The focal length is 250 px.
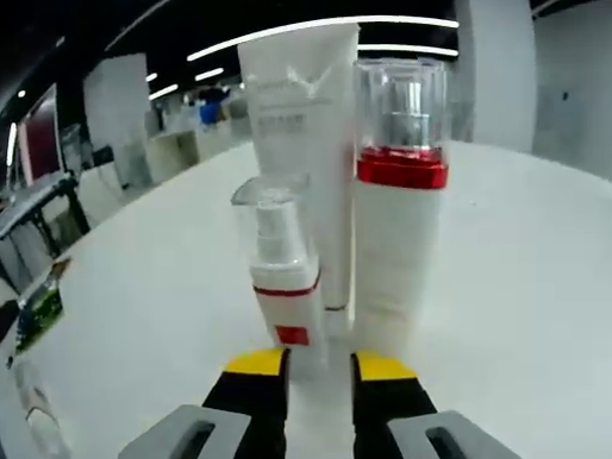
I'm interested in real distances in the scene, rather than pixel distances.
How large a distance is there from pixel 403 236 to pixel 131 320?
0.248 m

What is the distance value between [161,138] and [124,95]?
1461mm

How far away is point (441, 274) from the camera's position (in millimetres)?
210

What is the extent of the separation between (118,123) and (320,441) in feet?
15.067

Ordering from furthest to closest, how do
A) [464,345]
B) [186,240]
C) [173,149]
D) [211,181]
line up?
[173,149] > [211,181] > [186,240] > [464,345]

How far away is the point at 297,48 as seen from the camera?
0.087m

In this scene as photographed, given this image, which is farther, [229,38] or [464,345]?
[229,38]

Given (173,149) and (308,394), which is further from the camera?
(173,149)

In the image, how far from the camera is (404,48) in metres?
3.737

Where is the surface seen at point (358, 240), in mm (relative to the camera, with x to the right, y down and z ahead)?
(24, 5, 111)

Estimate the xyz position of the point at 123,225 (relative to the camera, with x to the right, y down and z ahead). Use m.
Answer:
(-0.357, -0.011, 0.398)

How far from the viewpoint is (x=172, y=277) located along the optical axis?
0.248 meters

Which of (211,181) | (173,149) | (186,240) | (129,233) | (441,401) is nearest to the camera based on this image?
(441,401)

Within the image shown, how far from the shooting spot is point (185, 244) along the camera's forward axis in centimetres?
30.8

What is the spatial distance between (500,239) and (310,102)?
281 millimetres

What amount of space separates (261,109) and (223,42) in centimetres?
515.5

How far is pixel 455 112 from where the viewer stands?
1483 mm

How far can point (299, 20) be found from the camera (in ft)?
10.666

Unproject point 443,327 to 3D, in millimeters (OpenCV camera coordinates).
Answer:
(102, 74, 159)

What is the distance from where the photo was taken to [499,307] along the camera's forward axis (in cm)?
16.1

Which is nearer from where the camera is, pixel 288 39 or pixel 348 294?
pixel 288 39

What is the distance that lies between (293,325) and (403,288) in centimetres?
5.3

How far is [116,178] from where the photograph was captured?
1.626 m
